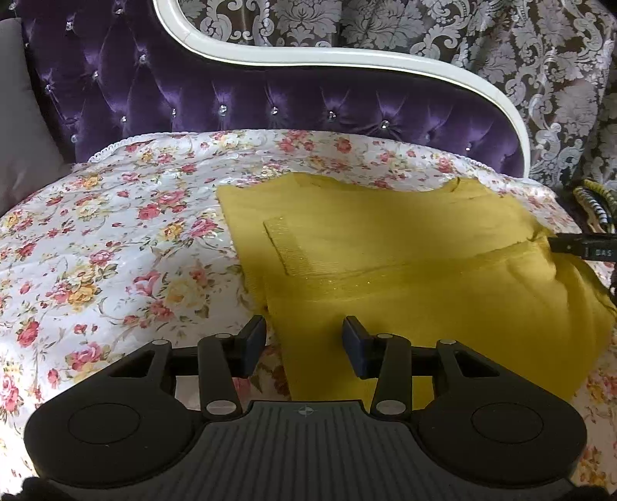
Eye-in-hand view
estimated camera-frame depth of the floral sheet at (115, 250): 0.208 meters
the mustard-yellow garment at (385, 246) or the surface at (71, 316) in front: the surface at (71, 316)
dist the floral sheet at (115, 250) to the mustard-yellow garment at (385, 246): 0.229 meters
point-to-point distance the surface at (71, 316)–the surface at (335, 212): 0.237 meters
